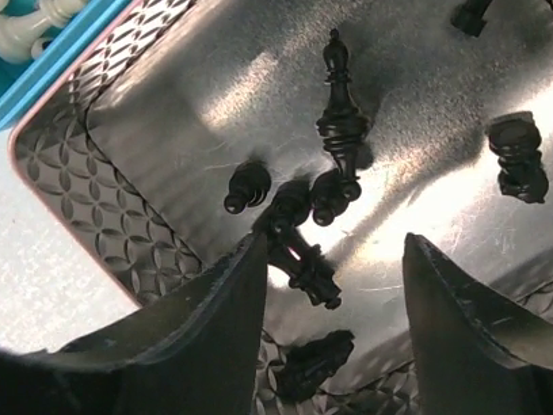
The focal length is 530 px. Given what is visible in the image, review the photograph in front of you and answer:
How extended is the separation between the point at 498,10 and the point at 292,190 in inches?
3.96

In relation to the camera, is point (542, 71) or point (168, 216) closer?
point (542, 71)

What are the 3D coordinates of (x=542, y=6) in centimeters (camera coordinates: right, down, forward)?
(8.9, -6.8, 16.6)

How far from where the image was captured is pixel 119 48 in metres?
0.19

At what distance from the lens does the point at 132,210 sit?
221mm

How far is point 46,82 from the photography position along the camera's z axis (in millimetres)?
168

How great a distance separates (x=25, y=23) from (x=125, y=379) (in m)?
0.19

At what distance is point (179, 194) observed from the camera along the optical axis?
0.23 m

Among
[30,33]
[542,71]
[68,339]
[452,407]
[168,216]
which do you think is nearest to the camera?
[452,407]

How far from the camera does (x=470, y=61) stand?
0.18 metres

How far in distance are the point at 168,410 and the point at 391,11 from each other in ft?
0.52

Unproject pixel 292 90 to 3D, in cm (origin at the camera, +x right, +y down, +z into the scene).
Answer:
(0.6, -4.4, 19.9)

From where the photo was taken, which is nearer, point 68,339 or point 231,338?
point 231,338

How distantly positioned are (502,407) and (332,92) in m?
0.15

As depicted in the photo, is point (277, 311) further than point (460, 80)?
Yes

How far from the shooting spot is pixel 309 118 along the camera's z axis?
0.20 metres

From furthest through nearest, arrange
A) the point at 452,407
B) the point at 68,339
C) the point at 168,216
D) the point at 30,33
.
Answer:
the point at 68,339 → the point at 168,216 → the point at 30,33 → the point at 452,407

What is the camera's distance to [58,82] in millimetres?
168

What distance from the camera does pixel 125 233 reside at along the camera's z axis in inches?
8.29

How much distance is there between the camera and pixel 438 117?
19.0 centimetres

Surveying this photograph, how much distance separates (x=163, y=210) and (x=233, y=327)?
0.14 m

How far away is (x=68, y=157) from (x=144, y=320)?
0.14m

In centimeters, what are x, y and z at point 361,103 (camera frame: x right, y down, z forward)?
(3.2, -3.9, 19.5)
